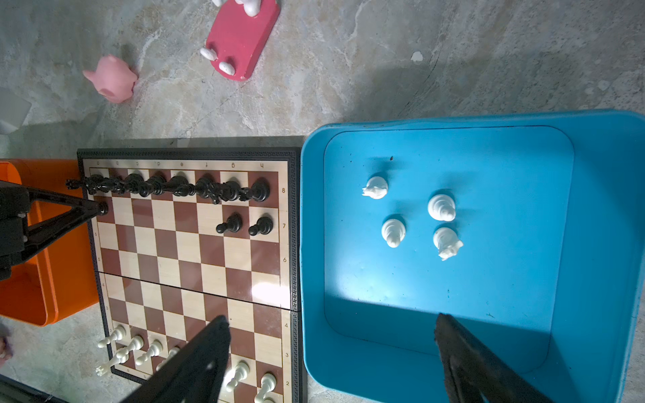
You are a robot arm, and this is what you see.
1. Which direction, right or left as seen in the image, should the black pawn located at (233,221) be nudged to get it closer to the pink figurine?
Left
2. After a quarter turn clockwise of the image, which of the pink figurine or the black pawn lies closer to the right edge?
The pink figurine
3. If x increases rightward in the image, is the image x of the pink figurine minus the image x of the black pawn positive or negative?
Negative
4. To tow the board located at (178,273) toward the nearer side edge of the picture, do you pull it right?
No
